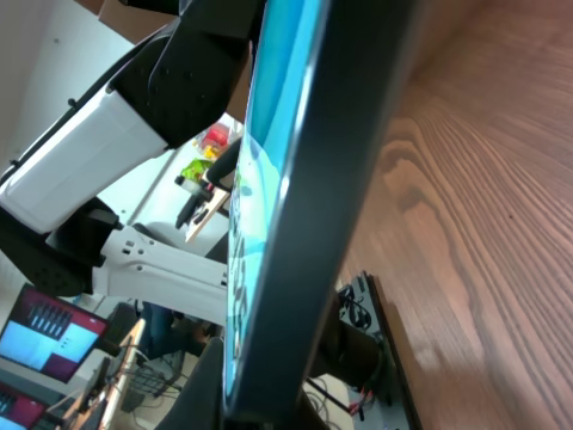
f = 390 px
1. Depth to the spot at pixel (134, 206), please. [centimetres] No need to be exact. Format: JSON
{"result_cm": 294}
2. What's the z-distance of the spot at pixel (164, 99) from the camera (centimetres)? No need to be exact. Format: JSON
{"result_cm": 23}
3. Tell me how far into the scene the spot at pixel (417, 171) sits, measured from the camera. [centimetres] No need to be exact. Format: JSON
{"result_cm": 64}
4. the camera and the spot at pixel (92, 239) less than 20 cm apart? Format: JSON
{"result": false}
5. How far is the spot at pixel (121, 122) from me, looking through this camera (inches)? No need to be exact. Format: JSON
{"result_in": 10}
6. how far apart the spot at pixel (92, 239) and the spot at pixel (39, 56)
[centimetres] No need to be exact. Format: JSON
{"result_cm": 254}
